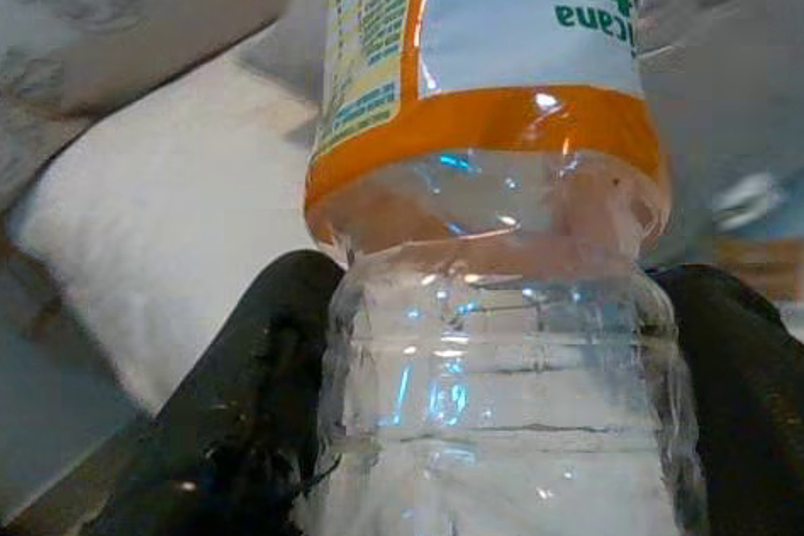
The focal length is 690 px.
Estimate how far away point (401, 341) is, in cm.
7.2
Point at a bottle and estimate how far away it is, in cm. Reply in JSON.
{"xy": [511, 494], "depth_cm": 6.7}
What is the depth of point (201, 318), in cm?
46.9
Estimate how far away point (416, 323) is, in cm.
7.3
